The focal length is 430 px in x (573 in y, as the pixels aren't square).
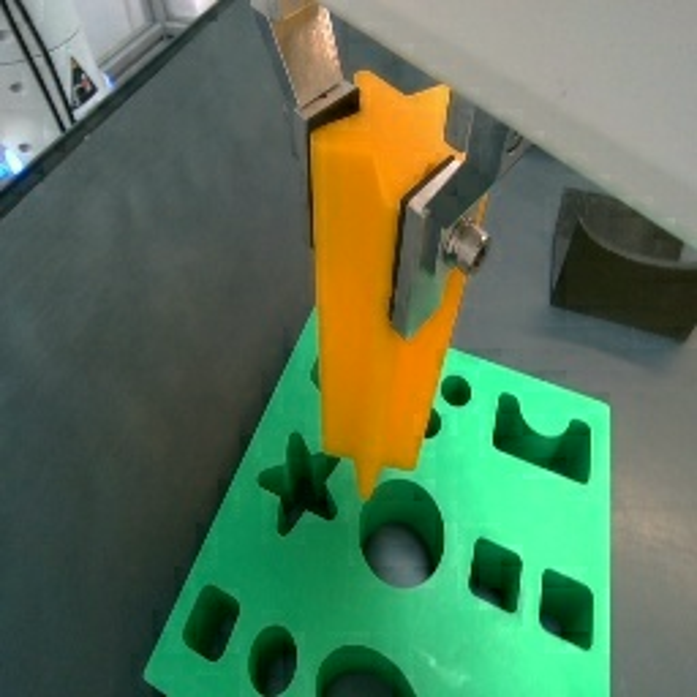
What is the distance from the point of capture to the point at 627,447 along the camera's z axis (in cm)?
33.8

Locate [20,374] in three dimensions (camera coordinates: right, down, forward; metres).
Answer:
(-0.183, 0.010, 0.242)

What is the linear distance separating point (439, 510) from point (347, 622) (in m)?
0.076

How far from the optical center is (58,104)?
16.33 inches

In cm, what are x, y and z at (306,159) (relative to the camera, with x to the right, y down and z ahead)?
(-1.0, -4.3, 12.7)

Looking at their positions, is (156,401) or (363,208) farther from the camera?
(156,401)

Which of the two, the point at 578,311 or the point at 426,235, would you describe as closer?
the point at 426,235

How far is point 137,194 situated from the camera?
12.17 inches

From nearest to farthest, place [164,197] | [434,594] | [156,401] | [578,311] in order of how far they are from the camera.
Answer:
[434,594] < [156,401] < [164,197] < [578,311]

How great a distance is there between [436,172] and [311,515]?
0.192 meters

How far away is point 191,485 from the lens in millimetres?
298

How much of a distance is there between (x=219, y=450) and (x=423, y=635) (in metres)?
0.171

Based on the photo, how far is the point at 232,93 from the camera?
0.387m

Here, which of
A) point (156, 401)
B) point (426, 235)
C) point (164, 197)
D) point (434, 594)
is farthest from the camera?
point (164, 197)

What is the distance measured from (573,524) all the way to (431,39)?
25.3 cm

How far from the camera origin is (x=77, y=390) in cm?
26.0

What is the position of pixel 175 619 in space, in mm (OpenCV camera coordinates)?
(-94, 115, 241)

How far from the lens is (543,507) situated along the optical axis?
26.4 cm

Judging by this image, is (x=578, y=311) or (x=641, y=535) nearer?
(x=641, y=535)

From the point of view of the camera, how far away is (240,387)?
338mm

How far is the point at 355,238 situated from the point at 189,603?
0.199m

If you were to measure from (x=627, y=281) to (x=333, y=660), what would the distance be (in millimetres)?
343

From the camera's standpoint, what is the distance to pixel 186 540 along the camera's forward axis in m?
0.288
